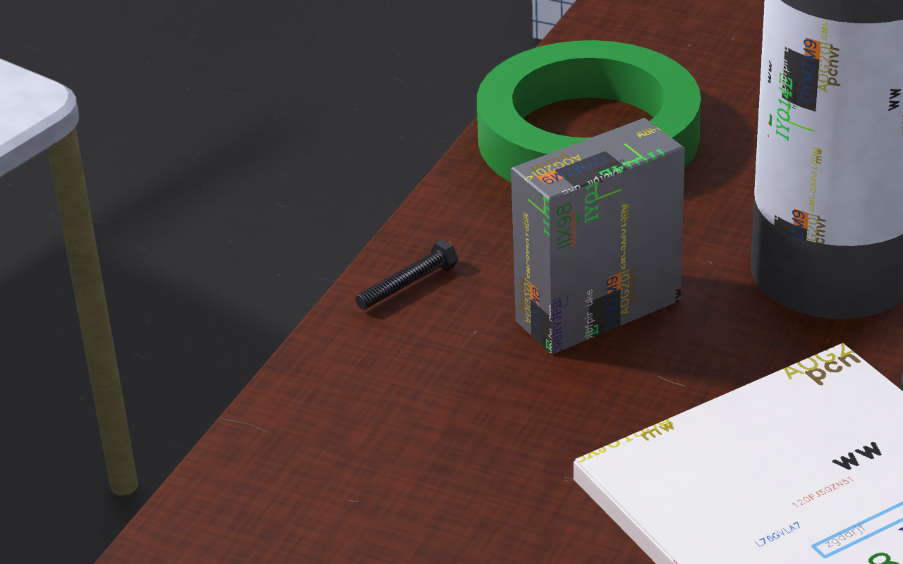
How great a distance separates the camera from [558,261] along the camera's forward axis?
2.934ft

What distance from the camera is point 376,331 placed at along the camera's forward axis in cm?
94.1

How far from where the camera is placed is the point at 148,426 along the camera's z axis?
2218mm

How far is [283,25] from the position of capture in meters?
2.894

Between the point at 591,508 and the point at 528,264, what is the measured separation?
12.2 cm

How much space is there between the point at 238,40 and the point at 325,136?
28.3 cm

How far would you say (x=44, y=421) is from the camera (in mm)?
2230

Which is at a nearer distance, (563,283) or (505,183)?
(563,283)

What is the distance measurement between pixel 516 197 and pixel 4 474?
137.7cm

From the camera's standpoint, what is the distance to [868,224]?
0.904m

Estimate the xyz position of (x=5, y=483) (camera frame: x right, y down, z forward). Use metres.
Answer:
(-0.457, 0.206, 2.154)

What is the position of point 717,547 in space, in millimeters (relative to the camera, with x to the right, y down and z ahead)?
(102, 102, 806)

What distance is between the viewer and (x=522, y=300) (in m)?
0.928

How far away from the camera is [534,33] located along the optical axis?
9.275ft

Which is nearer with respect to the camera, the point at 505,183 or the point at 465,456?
the point at 465,456

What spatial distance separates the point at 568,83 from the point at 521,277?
197 mm

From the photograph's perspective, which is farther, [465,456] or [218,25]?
[218,25]
